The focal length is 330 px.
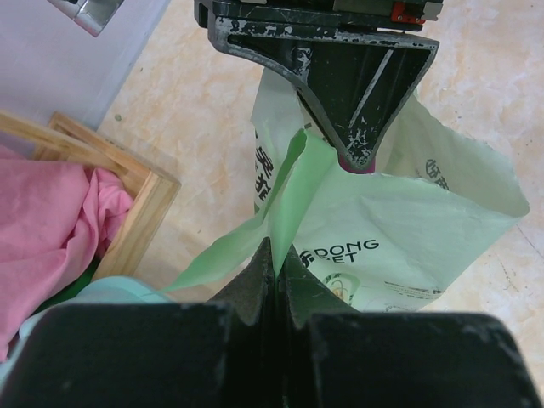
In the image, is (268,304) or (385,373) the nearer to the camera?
(385,373)

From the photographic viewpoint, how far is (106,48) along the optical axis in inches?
20.94

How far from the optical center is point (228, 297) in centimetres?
8.4

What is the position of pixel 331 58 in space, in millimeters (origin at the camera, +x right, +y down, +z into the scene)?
(25, -66, 149)

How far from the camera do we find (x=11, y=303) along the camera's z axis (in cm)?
31.7

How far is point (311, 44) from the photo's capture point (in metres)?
0.141

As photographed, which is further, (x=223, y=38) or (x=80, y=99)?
(x=80, y=99)

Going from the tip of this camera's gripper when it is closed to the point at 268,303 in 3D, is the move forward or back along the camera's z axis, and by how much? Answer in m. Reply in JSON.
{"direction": "back", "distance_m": 0.067}

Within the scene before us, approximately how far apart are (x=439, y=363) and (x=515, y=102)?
1.437 feet

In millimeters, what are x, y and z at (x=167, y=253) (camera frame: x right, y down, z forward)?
(-154, 70, 468)

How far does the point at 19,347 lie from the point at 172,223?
0.713ft

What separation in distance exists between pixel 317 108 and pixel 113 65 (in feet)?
1.715

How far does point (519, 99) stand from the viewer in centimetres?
36.5

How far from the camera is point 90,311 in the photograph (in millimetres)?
34

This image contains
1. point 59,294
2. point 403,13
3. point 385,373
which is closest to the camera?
point 385,373

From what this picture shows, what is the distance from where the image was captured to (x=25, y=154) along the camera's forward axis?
1.629ft

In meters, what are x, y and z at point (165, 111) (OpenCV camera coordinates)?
(-0.172, -0.143, 0.512)

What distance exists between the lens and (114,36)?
0.532 meters

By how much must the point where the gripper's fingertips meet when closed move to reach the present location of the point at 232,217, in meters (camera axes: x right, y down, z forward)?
(-0.060, -0.002, 0.298)

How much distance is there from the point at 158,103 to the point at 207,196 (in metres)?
0.182

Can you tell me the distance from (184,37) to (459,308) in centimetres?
53.7

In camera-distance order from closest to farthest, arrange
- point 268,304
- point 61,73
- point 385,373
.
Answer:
point 385,373, point 268,304, point 61,73

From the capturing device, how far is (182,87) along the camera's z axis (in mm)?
510

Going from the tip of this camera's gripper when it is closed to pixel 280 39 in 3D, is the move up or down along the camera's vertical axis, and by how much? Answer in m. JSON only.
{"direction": "up", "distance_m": 0.087}

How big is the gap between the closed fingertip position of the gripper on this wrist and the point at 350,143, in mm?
76

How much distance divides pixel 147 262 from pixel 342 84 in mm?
408

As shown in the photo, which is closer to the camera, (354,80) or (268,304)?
(268,304)
